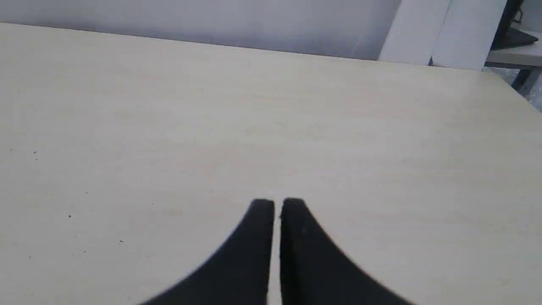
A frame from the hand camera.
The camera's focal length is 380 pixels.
more distant of the surface at x=502, y=115 / the surface at x=206, y=194: the surface at x=502, y=115
the surface at x=377, y=207 observed depth: 0.39 m
measured distance the surface at x=377, y=207 to the surface at x=206, y=194: 0.17 m
Euclidean distance the surface at x=231, y=101 to the surface at x=327, y=226: 0.24 m
farther item, the surface at x=211, y=206 vs the surface at x=100, y=93: the surface at x=100, y=93
the surface at x=327, y=226 vs the surface at x=231, y=101 closest: the surface at x=327, y=226
Distance (the surface at x=502, y=115, the surface at x=211, y=206): 0.51 m
